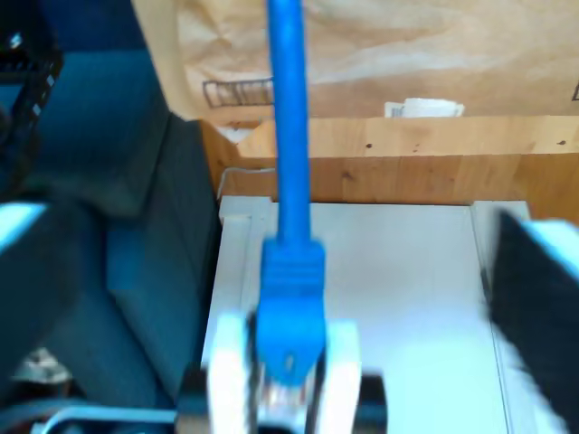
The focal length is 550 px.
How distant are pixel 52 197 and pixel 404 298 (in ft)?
3.442

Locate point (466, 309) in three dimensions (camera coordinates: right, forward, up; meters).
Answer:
(0.520, 1.693, -0.289)

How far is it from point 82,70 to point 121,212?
34.5 centimetres

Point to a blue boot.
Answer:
(291, 289)

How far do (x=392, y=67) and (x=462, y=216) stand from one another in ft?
4.968

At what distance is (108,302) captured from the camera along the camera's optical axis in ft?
3.774

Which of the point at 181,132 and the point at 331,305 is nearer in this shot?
the point at 181,132

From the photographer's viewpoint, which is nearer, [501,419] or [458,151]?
[458,151]

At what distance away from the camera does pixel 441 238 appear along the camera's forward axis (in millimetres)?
1877

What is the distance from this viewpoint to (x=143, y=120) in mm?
1171

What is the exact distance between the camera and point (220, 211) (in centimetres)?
192.9

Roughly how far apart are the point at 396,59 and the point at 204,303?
1.379 m

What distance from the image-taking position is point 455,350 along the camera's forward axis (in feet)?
5.191

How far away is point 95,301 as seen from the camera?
1.111 meters

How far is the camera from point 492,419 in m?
1.464

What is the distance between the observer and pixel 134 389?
1353 millimetres

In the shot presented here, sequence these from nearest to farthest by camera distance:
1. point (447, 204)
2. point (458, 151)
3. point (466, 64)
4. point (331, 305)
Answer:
1. point (466, 64)
2. point (458, 151)
3. point (331, 305)
4. point (447, 204)

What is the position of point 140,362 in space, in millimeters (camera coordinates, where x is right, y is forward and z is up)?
(-378, 1348, -358)
